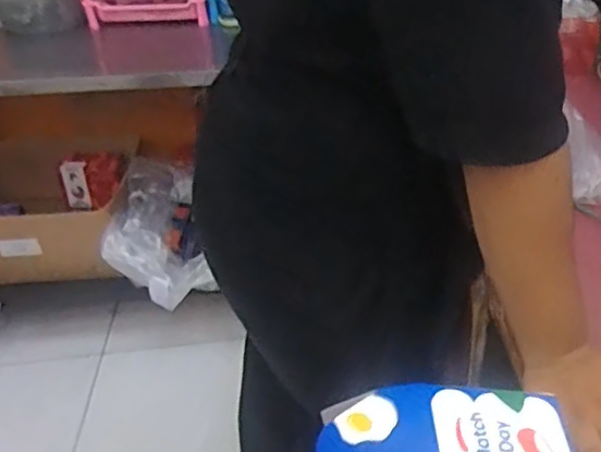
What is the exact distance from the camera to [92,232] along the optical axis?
166.3 centimetres

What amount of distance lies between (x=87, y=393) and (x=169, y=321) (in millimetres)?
255

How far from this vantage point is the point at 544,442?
0.879 feet

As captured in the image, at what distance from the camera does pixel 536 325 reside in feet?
1.770

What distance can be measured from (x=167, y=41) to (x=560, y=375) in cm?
137.4

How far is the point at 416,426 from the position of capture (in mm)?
275

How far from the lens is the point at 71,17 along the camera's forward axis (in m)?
1.542

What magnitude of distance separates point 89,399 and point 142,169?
590mm

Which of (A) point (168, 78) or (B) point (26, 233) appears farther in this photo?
(B) point (26, 233)

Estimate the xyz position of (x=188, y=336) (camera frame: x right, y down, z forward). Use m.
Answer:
(-0.282, 0.286, 1.698)

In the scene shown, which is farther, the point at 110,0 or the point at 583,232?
the point at 110,0

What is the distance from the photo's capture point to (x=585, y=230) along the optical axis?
0.725 meters

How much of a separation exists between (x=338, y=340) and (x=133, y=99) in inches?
49.91

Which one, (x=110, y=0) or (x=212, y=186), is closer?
(x=212, y=186)

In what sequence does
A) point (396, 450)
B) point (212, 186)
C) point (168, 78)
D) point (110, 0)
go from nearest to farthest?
point (396, 450)
point (212, 186)
point (168, 78)
point (110, 0)

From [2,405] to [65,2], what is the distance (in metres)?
0.986

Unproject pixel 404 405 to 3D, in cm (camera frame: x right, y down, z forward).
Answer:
(4.8, 8.2, 28.3)

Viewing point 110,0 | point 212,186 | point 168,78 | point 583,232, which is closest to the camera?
point 583,232

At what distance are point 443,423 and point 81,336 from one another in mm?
1601

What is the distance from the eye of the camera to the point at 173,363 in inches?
66.97

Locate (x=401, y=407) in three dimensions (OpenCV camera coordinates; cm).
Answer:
(4.7, 8.3, 28.2)

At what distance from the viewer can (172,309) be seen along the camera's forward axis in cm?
161.9

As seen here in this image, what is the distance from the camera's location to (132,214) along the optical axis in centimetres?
161.4
